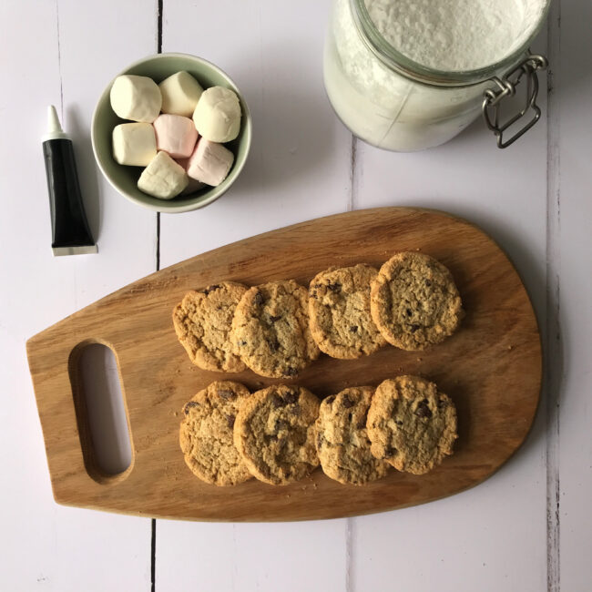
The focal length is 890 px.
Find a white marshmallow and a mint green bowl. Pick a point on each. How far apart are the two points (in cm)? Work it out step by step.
White marshmallow: at (218, 115), depth ≈ 52.5 cm
Mint green bowl: at (133, 174), depth ≈ 55.1 cm
Gap in the image plane ≈ 6.3 cm
Depth gap = 55.1 − 52.5 = 2.6 cm
Total distance = √(gap in the image plane² + depth gap²) = √(6.3² + 2.6²) = 6.8 cm
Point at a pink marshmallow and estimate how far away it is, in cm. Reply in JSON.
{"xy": [209, 162], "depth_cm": 53.3}
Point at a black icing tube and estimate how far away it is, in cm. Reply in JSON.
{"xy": [65, 194], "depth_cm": 57.1}
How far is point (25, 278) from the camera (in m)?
0.59
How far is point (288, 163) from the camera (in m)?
0.58
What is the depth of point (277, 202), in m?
0.58
